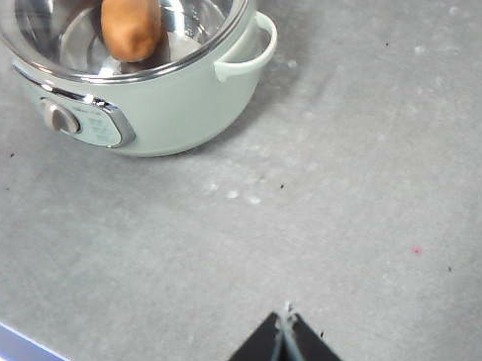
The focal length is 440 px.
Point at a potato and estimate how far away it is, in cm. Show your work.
Location: (132, 22)
Edge pixels: (102, 31), (161, 31)
Size in the image = 161 - 102 = 59 px
True size ~ 5.9 cm
Distance = focal length * true size / size in the image = 440 * 5.9 / 59 = 44.0 cm
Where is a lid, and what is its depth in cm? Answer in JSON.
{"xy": [54, 35], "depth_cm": 44.0}
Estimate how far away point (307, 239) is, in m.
0.469
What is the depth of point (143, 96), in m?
0.390
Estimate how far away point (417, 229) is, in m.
0.474
